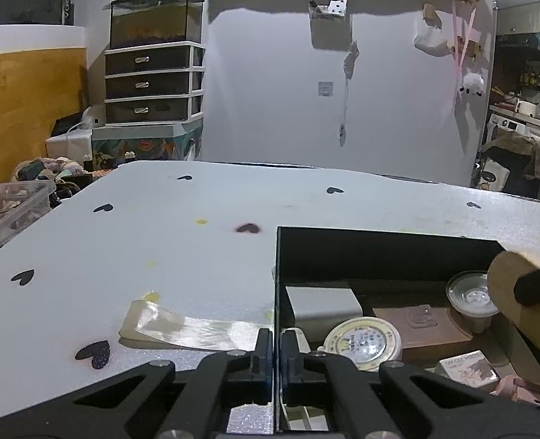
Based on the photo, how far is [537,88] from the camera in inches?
97.65

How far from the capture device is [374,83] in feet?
4.029

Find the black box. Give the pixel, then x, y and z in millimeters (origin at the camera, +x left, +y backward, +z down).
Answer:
(374, 242), at (-82, -269, 17)

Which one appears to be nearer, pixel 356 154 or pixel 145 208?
pixel 145 208

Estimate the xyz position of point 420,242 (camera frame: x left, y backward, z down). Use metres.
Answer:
(-0.122, -0.268, 0.017)

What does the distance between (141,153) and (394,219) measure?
0.910m

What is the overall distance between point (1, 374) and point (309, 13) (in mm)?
1345

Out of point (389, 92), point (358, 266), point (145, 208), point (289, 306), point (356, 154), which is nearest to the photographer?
point (289, 306)

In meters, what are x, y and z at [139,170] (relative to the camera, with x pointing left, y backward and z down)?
(0.246, -0.631, -0.096)

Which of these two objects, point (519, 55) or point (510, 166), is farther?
point (519, 55)

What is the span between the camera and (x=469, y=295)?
0.248 meters

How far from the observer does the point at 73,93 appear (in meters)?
1.238

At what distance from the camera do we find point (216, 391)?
76 millimetres

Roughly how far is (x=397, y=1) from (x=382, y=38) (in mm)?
171

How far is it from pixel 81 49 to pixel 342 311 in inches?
60.63

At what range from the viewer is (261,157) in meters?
1.385

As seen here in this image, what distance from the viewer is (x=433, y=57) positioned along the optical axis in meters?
1.143

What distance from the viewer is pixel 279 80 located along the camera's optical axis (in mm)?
1271
